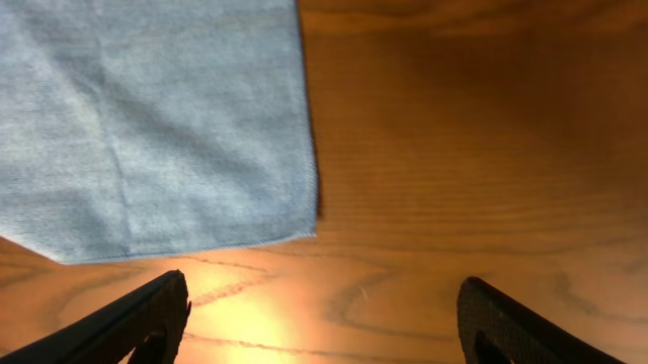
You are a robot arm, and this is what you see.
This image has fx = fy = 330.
What about the cloth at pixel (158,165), within 30 cm of the jaw tips?
Answer: Yes
